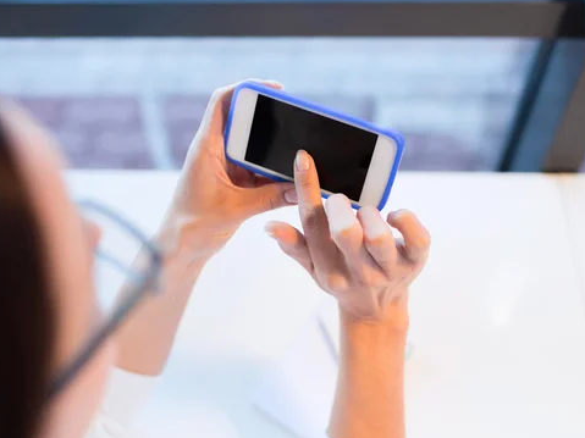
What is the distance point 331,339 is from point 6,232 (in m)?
0.45

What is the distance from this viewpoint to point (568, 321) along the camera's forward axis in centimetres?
66

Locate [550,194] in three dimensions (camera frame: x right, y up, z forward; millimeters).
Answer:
(321, 30, 752)

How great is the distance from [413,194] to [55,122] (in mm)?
836

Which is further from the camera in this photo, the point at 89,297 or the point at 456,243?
the point at 456,243

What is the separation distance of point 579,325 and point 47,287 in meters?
0.58

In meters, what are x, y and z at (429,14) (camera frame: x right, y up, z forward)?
(0.14, 0.21, 0.61)

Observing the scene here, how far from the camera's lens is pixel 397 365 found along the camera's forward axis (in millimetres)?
509

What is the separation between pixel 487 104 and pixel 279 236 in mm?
777

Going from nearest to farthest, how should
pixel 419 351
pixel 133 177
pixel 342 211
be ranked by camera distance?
1. pixel 342 211
2. pixel 419 351
3. pixel 133 177

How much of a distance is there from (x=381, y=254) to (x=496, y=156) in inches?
28.4

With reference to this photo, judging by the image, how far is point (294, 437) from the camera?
1.97ft

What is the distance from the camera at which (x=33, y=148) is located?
0.28m

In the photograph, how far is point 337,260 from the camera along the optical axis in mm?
481

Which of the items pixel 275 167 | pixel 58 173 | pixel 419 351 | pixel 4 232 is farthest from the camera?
pixel 419 351

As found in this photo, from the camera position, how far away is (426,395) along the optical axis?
62 cm

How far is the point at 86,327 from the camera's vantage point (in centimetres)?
30

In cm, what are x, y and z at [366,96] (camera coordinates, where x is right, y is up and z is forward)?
(14, 23, 116)

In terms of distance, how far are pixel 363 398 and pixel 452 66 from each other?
0.76 meters

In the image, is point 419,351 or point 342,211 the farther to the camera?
point 419,351

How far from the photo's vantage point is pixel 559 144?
73 cm

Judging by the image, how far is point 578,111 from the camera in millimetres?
678

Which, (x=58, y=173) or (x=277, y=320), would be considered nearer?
(x=58, y=173)
